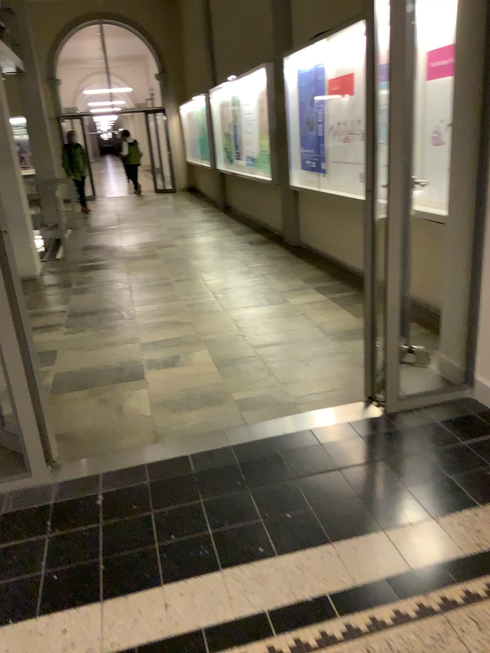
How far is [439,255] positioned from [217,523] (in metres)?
1.91

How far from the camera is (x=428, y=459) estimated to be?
235cm

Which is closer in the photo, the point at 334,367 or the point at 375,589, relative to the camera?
the point at 375,589

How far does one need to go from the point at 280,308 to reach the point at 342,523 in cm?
262

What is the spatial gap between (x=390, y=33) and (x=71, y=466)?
319 cm

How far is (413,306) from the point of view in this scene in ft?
12.0

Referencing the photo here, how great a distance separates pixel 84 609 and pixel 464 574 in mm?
1228

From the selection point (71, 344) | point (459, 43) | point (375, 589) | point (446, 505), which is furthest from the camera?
point (71, 344)

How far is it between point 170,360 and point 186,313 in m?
0.96

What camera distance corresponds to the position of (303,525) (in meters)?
2.02

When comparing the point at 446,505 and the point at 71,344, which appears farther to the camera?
the point at 71,344

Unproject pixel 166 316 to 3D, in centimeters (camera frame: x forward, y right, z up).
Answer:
(452, -65, 3)

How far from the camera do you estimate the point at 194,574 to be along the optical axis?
1.84 m

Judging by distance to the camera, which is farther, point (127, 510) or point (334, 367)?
point (334, 367)

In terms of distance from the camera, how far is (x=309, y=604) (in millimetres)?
1691

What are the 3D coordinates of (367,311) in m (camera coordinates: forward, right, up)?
(2.74, 0.63, 0.04)

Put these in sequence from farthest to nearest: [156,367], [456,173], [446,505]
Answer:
1. [156,367]
2. [456,173]
3. [446,505]

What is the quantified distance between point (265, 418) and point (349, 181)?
110 inches

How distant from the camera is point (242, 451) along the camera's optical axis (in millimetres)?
2523

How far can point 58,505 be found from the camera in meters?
2.26

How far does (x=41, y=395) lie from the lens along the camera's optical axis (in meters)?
3.02

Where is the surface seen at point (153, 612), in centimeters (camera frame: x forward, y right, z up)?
(171, -29, -92)

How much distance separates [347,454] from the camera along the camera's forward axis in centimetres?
244
